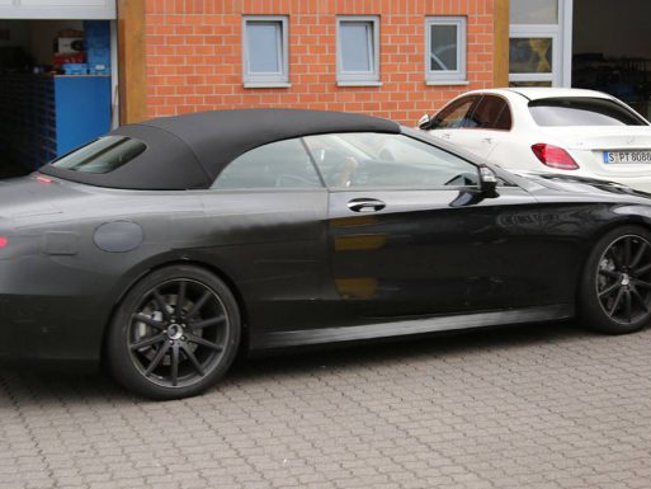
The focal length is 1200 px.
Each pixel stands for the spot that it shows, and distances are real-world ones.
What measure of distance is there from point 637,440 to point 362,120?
2.52 m

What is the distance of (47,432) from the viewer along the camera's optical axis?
555 cm

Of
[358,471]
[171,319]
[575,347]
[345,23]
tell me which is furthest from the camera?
[345,23]

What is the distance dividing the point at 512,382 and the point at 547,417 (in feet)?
2.14

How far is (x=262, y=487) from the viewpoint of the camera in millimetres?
4793

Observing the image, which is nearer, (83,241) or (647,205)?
(83,241)

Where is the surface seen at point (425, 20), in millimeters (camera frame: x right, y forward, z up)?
(1315, 15845, 2931)

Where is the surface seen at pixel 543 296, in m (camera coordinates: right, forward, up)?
(1.29, 7.16, -0.31)

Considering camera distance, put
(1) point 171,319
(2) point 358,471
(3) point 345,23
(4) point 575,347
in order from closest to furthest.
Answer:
(2) point 358,471
(1) point 171,319
(4) point 575,347
(3) point 345,23

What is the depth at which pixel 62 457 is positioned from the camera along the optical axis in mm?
5172

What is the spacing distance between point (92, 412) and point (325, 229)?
1.55 m

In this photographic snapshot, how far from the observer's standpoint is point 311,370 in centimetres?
671

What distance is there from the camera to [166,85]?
14673mm

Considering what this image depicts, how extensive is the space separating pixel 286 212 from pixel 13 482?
2.14m

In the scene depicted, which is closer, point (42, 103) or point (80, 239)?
point (80, 239)

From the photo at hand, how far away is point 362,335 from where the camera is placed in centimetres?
656

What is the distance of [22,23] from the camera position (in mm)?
22849

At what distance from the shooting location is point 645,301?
296 inches

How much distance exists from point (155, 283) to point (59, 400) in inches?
31.8

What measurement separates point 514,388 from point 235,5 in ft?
31.5

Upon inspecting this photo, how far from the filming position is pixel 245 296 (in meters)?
6.20

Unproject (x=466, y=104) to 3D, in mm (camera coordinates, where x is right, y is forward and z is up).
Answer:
(1533, 13153, 1520)
